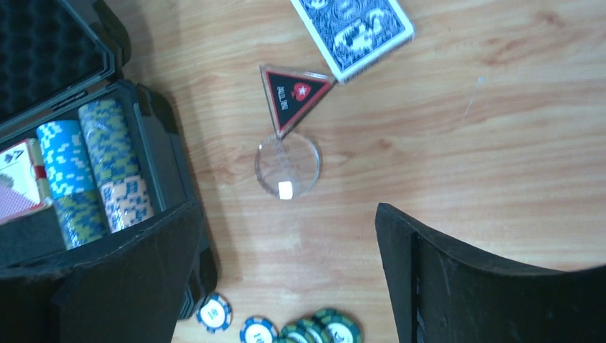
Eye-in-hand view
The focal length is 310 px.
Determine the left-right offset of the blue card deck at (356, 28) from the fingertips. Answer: Should be 5 cm right.
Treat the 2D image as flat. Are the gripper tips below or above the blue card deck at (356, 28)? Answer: In the 2D image, the gripper tips are below the blue card deck at (356, 28).
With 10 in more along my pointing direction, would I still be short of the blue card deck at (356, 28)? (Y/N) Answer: N
